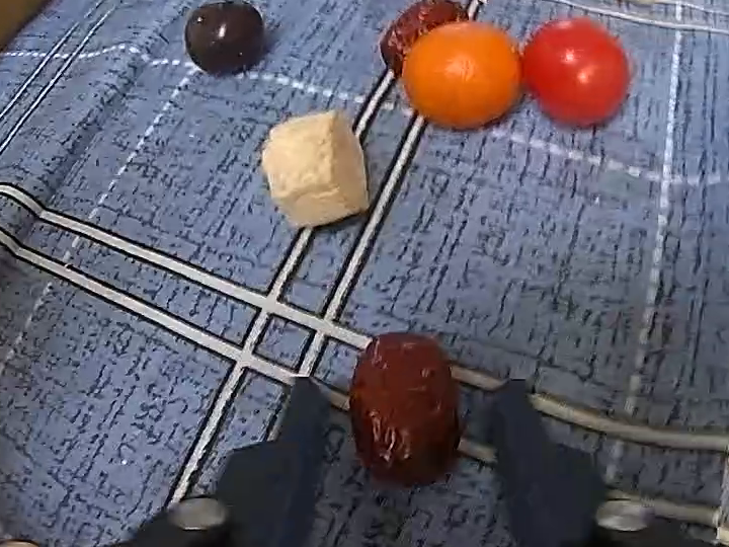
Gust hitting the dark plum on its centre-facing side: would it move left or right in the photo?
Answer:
Left.
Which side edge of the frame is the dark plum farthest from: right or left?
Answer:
Right.
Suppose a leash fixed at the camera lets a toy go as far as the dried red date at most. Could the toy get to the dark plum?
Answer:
No.
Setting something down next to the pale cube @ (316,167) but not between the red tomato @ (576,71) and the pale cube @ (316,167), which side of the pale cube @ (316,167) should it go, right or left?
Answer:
Left.
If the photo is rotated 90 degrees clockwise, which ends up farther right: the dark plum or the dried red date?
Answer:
The dark plum.
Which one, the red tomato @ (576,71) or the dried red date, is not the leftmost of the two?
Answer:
The red tomato.
